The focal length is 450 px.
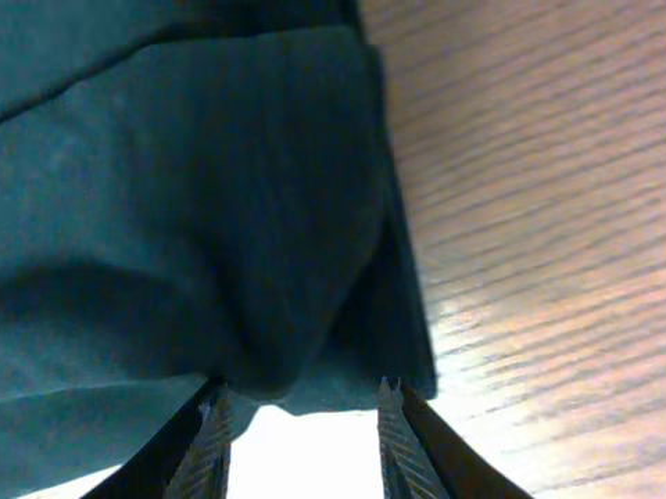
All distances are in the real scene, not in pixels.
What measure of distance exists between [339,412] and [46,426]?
0.09 m

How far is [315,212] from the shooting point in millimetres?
102

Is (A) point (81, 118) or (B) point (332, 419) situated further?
(B) point (332, 419)

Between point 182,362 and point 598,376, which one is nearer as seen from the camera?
point 182,362

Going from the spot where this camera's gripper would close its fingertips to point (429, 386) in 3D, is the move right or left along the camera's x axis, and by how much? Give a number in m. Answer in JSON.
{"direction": "right", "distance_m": 0.034}

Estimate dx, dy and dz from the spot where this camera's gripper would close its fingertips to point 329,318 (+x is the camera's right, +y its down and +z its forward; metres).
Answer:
(0.006, -0.018, 0.016)

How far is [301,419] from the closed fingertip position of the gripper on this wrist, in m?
0.04

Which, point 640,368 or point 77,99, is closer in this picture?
point 77,99

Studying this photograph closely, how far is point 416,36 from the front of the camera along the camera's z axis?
0.350ft

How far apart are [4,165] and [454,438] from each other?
11.7 centimetres

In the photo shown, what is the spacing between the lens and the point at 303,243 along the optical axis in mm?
103

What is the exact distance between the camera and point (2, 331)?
108 mm

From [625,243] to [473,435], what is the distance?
68mm

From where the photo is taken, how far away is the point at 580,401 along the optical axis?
13.4 centimetres

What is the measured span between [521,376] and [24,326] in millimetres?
134

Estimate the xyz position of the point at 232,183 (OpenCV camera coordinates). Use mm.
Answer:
(-23, -15, 101)

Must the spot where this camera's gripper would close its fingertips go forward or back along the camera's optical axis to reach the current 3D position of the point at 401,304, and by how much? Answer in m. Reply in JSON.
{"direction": "forward", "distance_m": 0.023}

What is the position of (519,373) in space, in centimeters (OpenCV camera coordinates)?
(5.3, 3.5, 13.1)

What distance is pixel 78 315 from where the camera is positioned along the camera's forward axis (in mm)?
107

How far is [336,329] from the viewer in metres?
0.11

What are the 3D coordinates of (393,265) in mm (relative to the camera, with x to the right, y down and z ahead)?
(15, 4, 115)

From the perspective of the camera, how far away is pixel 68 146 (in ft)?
0.34

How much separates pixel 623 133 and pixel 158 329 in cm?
12.3

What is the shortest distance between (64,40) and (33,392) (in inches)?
3.53

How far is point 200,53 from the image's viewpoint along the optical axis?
3.80 inches
